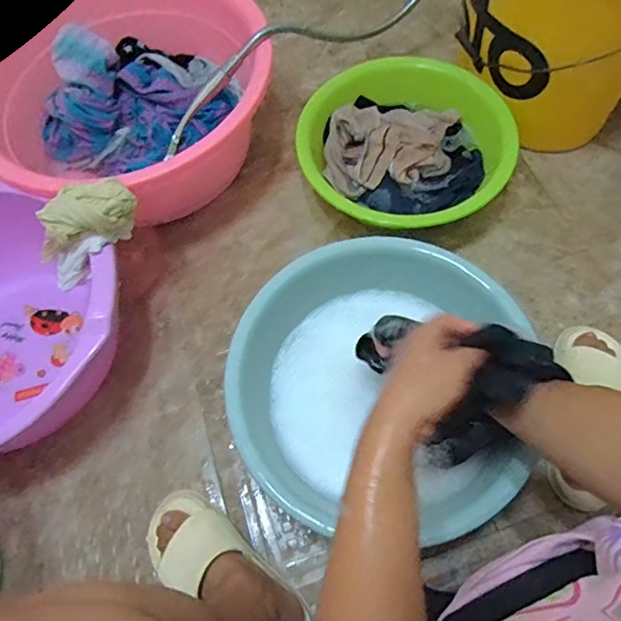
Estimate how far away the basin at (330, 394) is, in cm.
68.2
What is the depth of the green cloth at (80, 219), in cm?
65.0
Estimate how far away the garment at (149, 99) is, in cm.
87.8
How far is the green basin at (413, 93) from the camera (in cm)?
83.4
